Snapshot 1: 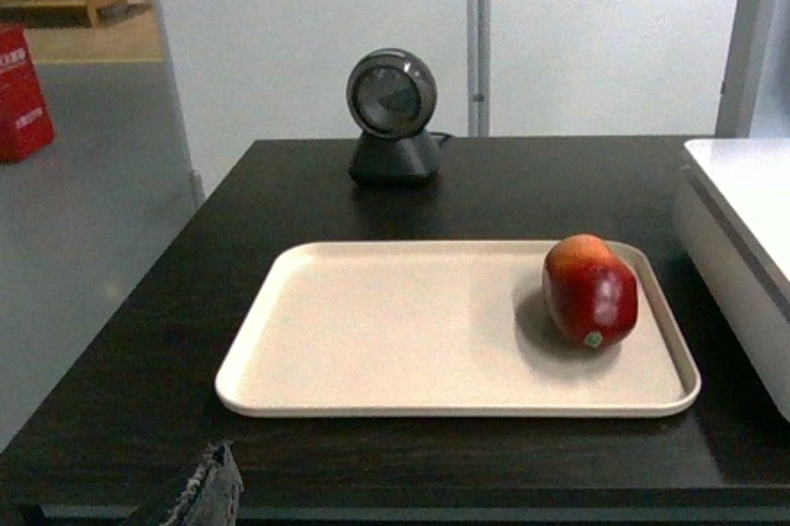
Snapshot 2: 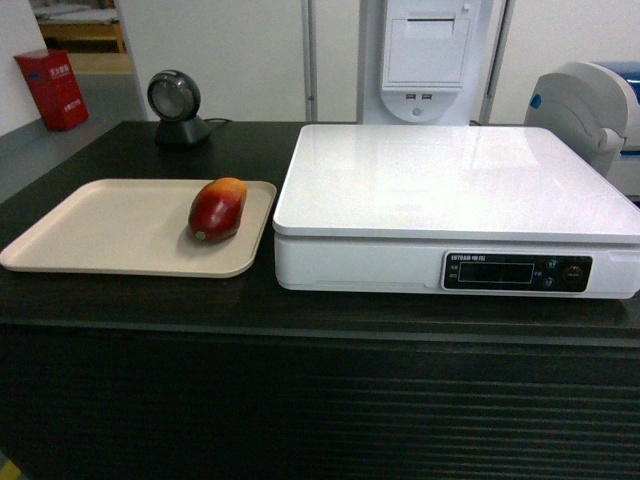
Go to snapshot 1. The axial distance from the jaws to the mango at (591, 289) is 13in.
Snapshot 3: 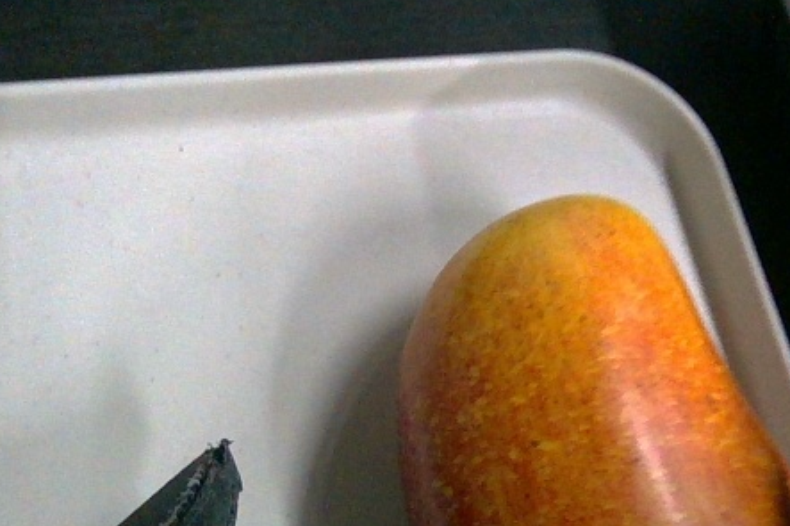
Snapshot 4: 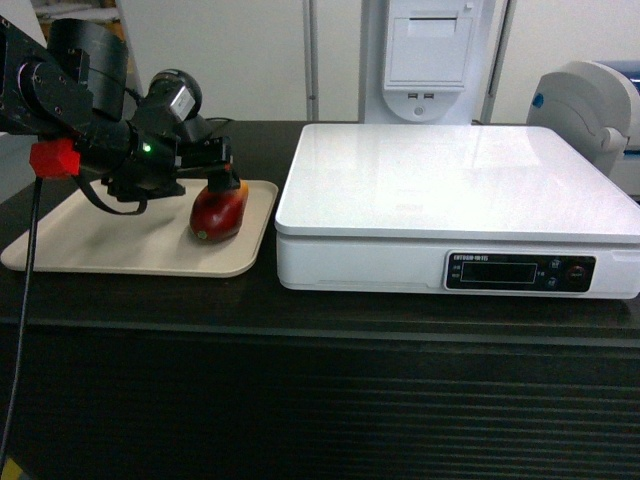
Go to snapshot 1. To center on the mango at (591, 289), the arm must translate right.
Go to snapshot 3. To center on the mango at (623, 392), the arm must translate right.
